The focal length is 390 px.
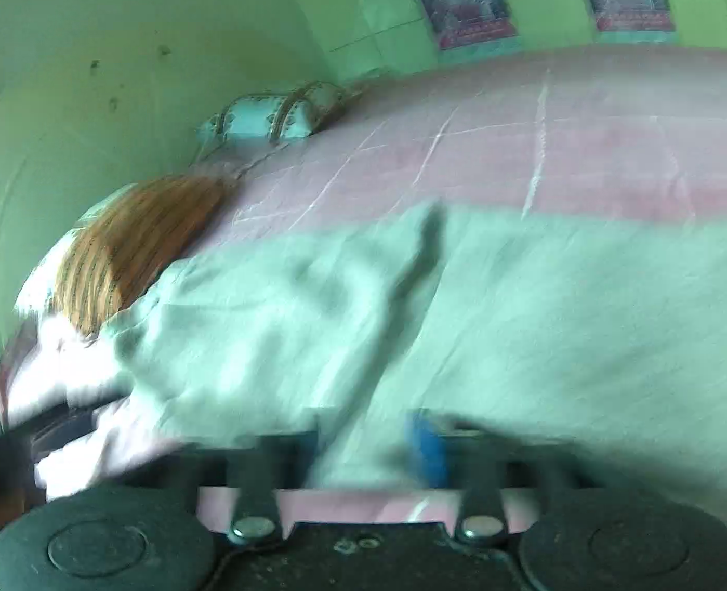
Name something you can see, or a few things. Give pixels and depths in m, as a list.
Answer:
- pants (536,326): 0.204 m

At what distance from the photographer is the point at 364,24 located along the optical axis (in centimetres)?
160.0

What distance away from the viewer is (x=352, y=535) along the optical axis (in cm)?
5.5

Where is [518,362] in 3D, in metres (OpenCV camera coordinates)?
(0.081, 0.034, 0.190)

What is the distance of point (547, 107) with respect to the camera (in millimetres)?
475

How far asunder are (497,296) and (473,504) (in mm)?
189

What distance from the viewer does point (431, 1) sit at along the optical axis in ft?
4.587

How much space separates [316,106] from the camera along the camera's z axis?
101.8 centimetres

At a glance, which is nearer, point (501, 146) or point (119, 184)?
point (501, 146)

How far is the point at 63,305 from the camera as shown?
1.794 ft

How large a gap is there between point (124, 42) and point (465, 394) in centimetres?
145.4

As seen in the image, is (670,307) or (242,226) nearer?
(670,307)

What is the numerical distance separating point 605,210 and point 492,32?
5.409 ft

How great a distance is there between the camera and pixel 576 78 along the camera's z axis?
55.8cm

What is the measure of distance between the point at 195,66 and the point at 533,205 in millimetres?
1389

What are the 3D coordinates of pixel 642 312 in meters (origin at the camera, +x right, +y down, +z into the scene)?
(0.157, 0.006, 0.178)

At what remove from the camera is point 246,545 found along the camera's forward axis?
0.051m

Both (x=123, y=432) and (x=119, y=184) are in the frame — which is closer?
(x=123, y=432)
